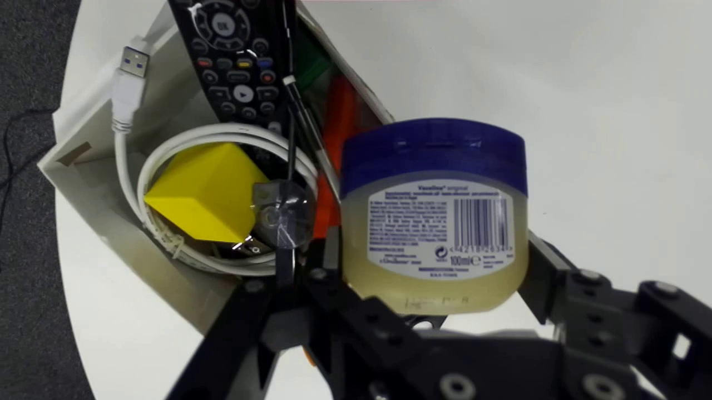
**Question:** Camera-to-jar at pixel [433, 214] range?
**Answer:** About 13.3 cm from the camera.

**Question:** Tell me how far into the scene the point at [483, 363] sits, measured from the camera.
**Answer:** That's 8.2 cm.

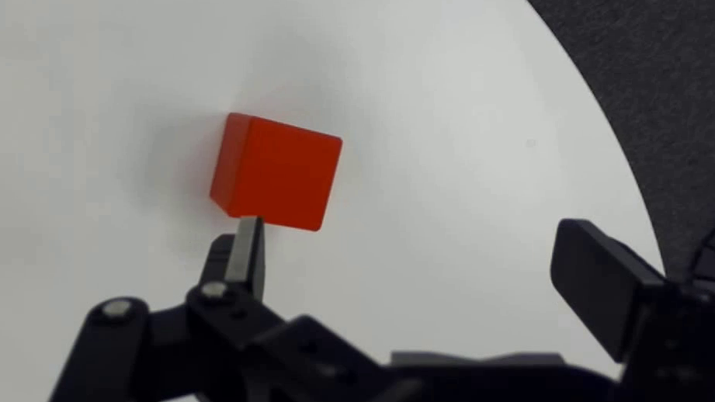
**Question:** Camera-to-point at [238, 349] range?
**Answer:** About 9.6 cm from the camera.

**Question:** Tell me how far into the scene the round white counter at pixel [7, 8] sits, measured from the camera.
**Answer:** That's 23.1 cm.

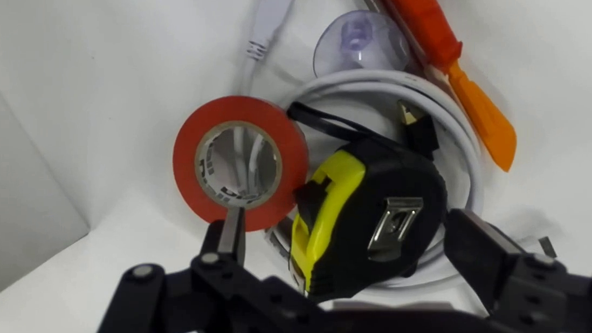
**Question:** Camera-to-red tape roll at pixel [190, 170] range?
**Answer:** About 18.0 cm from the camera.

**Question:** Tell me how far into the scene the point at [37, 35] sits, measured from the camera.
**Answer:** That's 19.2 cm.

